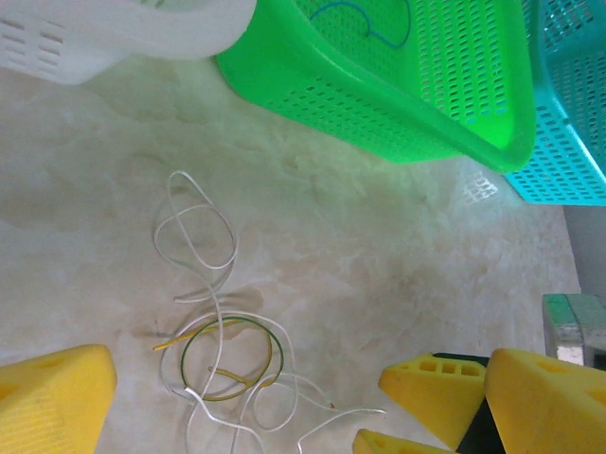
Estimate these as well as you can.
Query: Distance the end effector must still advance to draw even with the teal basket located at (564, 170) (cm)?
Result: 31.6
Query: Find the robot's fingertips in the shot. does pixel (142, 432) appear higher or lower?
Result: Lower.
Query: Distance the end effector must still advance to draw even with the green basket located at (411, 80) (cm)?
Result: 31.5
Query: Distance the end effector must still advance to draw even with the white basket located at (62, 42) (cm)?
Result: 6.9
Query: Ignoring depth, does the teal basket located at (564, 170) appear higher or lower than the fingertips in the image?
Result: Higher.
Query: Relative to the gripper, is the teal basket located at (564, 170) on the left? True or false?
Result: False.
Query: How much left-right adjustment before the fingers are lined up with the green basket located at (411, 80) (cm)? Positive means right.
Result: 10.7
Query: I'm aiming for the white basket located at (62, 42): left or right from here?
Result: left
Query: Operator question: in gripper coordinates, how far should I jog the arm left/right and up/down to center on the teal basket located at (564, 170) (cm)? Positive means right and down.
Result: 28.5, 4.4
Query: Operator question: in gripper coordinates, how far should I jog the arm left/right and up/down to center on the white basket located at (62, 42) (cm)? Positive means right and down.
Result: -8.0, -7.4
